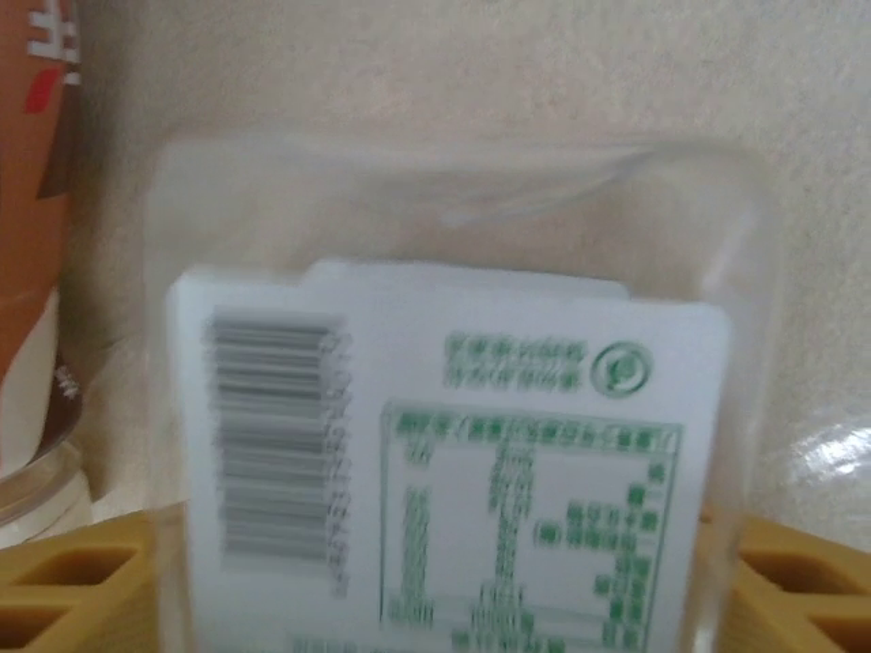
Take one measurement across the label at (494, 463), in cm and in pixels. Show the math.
True span ≈ 5.4 cm
Endpoints: (188, 463), (707, 463)
Apparent span = 707 - 188 = 519 px
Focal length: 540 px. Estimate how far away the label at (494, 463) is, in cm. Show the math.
Distance = focal length · true span / apparent span = 540 · 5.4 / 519 = 5.6 cm
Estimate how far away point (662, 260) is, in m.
0.083
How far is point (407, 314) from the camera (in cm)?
5.3
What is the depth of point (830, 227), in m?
0.078
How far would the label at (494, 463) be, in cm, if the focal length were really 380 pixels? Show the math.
Distance = focal length · true span / apparent span = 380 · 5.4 / 519 = 4.0 cm
